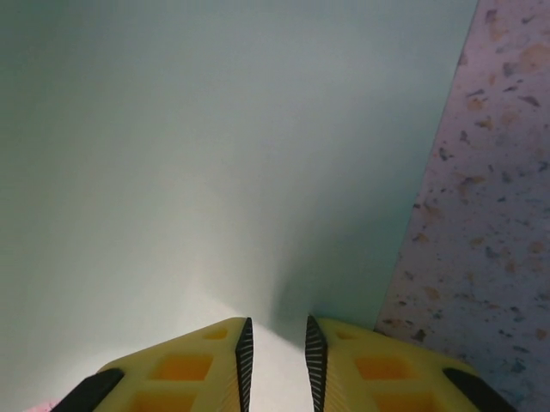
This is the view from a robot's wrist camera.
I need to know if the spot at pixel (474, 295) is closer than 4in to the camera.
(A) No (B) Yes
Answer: B
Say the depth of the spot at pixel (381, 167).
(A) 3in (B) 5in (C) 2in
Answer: A
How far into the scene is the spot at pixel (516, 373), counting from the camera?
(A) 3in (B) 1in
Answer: A
